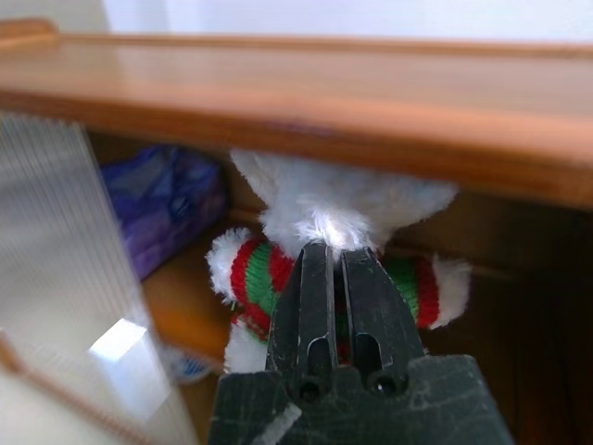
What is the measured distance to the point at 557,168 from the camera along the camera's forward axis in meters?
0.088

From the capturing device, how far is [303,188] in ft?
0.370

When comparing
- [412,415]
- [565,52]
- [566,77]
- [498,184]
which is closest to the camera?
[412,415]

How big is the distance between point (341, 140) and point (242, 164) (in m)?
0.039

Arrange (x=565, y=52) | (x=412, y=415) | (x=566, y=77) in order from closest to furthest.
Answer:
1. (x=412, y=415)
2. (x=566, y=77)
3. (x=565, y=52)

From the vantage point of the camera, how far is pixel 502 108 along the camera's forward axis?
0.105 metres

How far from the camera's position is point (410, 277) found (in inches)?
5.10

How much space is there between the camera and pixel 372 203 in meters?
0.107

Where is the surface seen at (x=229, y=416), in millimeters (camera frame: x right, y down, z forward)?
(-11, 31, 58)

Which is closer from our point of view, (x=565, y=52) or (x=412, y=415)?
(x=412, y=415)

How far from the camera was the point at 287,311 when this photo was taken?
8.1cm

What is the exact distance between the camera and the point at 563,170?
0.088 meters

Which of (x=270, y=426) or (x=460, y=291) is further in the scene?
(x=460, y=291)

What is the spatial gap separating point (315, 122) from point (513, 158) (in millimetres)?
52

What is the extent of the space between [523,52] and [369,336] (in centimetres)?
21.5

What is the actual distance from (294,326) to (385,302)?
0.020 m

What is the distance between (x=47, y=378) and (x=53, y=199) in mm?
252

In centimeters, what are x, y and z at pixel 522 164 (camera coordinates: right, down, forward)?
(5.7, -1.5, 9.0)

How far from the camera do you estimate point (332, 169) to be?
105 mm

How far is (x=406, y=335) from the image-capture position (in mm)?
70

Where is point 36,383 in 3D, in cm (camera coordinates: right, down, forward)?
(-27.4, 17.0, 37.6)

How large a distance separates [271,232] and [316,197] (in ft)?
0.081

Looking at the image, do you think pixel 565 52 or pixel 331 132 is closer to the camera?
pixel 331 132
